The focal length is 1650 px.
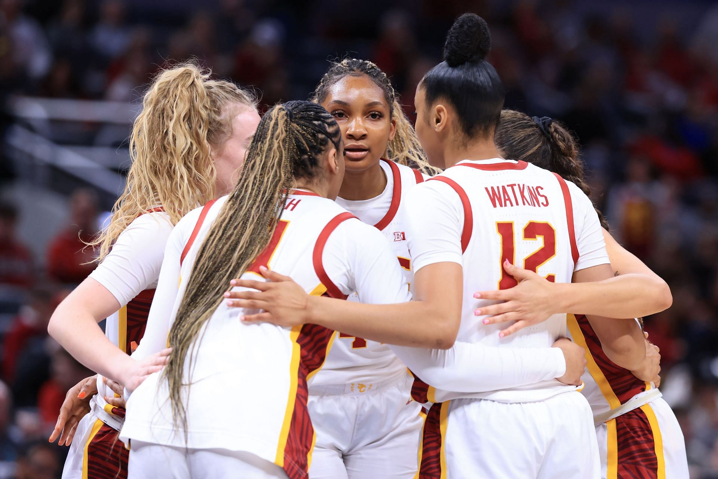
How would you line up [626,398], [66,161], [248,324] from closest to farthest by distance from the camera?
[248,324] → [626,398] → [66,161]

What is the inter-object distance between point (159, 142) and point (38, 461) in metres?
5.17

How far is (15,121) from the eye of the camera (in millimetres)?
16875

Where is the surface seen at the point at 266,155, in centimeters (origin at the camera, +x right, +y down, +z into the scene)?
(-28, -25, 496)

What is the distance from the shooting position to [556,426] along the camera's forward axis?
5043 millimetres

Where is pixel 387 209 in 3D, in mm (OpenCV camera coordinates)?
(115, -121, 6582)

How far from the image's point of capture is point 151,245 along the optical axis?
5535mm

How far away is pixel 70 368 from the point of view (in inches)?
499

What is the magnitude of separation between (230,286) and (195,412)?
17.6 inches

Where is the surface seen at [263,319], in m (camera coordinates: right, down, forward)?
(-0.26, 0.22, 4.55)

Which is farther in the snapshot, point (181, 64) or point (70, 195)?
point (70, 195)

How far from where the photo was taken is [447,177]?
5.18 metres

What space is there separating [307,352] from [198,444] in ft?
1.77

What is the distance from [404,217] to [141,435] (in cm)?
120

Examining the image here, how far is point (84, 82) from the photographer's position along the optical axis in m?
18.4

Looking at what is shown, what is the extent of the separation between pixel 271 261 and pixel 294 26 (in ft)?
59.4

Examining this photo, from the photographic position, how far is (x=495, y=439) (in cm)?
498

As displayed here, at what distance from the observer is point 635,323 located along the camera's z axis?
5730 mm

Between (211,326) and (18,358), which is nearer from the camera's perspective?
(211,326)

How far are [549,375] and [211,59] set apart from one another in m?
14.3

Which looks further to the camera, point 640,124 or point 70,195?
point 640,124

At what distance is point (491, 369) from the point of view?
498 cm

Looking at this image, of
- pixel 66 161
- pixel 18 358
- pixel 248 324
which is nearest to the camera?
pixel 248 324
